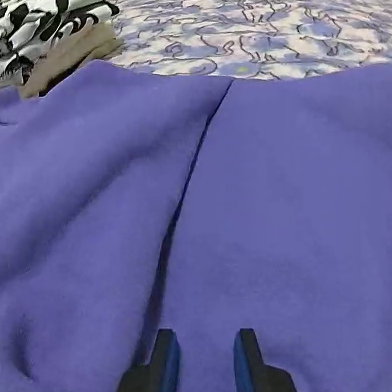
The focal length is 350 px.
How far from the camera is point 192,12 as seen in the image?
22.02 inches

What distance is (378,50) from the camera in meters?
0.397

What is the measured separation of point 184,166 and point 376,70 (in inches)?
5.43

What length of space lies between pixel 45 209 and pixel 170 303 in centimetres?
7.5

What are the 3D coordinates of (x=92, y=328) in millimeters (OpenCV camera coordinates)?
(-40, 49, 121)

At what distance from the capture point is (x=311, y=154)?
0.608ft

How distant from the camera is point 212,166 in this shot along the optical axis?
0.610 ft

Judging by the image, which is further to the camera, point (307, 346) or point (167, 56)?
point (167, 56)

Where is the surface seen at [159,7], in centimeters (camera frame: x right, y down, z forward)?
(-7.2, -37.2, 61.1)

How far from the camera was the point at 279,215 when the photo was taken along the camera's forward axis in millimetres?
159

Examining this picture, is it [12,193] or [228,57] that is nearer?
[12,193]

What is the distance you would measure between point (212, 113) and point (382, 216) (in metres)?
0.120

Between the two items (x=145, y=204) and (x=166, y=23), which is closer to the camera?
(x=145, y=204)

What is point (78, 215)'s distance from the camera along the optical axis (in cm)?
16.1

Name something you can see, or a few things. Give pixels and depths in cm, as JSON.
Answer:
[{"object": "bed", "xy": [318, 23], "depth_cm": 48.2}, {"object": "purple garment", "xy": [261, 211], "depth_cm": 16.1}]

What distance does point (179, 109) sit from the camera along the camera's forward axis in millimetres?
206

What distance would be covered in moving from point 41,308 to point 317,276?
116mm

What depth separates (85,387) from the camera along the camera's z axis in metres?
0.103
